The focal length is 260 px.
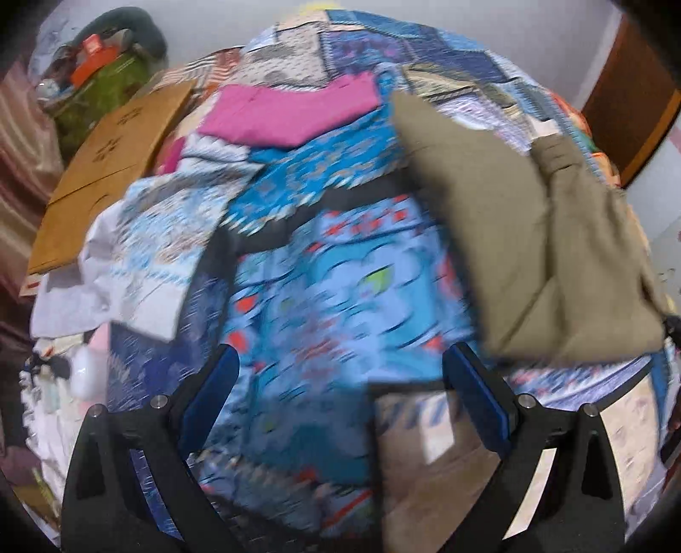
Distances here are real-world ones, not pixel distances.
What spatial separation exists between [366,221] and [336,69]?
442 mm

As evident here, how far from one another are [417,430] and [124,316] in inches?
8.91

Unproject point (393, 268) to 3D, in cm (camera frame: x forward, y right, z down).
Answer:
(13.5, 2.7, -0.3)

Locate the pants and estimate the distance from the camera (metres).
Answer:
(532,238), 0.106 metres

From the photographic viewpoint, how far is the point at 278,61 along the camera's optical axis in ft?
1.25

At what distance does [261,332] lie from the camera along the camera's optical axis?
17.8cm

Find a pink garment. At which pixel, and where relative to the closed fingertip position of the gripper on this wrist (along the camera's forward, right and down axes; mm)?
(294, 113), offset (179, -66, -257)

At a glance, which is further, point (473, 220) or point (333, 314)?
point (333, 314)

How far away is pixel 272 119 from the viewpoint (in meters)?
0.30

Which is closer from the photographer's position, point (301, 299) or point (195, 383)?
point (195, 383)

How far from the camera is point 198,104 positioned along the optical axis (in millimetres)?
505

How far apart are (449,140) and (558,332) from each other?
120 millimetres

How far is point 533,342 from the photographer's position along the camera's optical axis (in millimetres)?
81

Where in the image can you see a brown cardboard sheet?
(111, 170)

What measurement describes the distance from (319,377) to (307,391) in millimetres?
11

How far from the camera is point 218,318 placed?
0.17m

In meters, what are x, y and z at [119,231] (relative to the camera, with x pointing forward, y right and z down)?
(0.189, -0.222, -0.042)

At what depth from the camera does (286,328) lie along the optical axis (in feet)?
0.52

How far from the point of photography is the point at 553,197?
126 millimetres

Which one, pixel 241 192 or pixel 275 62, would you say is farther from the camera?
pixel 275 62
